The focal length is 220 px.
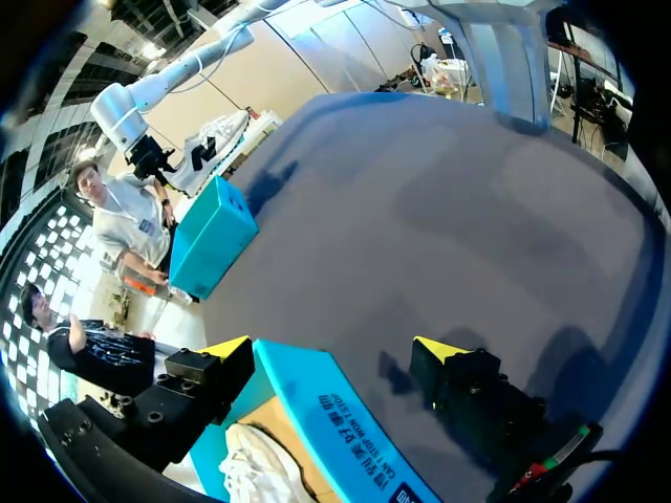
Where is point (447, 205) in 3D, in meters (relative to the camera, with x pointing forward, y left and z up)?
(0.329, -0.189, 0.085)

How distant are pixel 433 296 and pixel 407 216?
0.148 m

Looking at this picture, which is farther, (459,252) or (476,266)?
(459,252)

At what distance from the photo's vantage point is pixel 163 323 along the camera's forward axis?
299.2 cm

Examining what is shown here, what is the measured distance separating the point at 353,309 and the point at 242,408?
0.927ft

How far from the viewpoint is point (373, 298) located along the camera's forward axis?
335 mm

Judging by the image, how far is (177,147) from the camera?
1.798m

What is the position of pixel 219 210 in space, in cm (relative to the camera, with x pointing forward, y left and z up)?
(50.5, 29.1, 11.9)

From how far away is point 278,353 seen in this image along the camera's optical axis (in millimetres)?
232

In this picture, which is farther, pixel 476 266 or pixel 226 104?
pixel 226 104

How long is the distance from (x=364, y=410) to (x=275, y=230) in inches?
18.31

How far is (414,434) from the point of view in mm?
206

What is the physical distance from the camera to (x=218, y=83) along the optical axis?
147.7 centimetres

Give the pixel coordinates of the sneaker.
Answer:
[252, 473]

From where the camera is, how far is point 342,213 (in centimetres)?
45.4

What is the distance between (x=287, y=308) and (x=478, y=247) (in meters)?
0.355

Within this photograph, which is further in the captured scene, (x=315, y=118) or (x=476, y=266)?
(x=315, y=118)

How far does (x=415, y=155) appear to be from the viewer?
1.356ft
